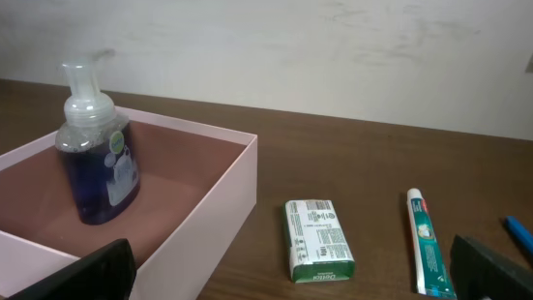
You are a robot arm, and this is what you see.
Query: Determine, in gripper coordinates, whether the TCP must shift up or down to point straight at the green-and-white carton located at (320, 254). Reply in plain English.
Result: For pointing at the green-and-white carton located at (320, 254), the required vertical shift in the gripper frame is down.
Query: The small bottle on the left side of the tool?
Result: Yes
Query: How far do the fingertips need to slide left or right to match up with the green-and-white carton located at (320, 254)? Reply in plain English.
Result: 1.2 in to the right to line up with the green-and-white carton located at (320, 254).
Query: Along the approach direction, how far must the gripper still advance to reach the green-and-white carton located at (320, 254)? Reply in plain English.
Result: Approximately 5.6 in.
